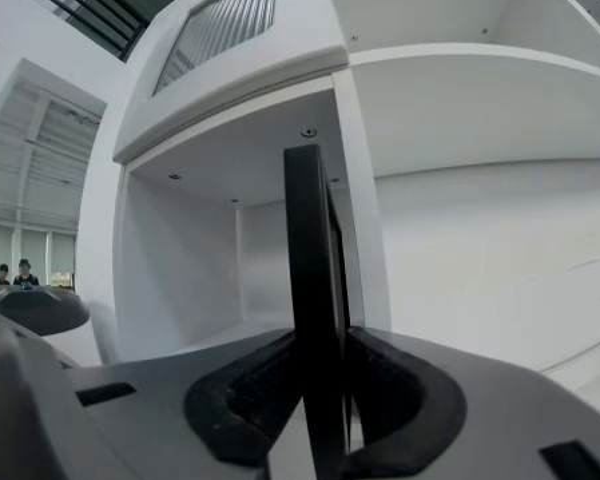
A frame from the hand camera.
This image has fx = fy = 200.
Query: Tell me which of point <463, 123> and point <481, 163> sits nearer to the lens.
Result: point <463, 123>
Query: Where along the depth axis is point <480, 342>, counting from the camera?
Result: 255 mm
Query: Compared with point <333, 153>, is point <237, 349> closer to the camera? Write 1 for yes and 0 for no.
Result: 1
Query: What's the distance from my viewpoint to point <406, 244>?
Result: 315 mm
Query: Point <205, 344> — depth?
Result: 271 mm
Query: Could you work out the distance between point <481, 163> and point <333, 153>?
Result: 300 mm
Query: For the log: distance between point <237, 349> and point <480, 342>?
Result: 407 mm
